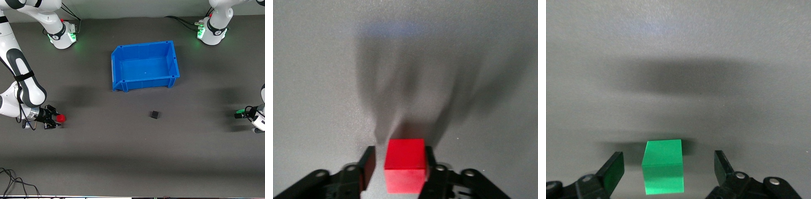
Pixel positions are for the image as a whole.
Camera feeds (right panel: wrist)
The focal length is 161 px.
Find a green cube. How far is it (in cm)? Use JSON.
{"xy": [663, 171], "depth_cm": 13.8}
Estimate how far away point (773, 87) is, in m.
0.147
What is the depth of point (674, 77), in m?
0.141
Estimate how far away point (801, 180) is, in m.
0.188
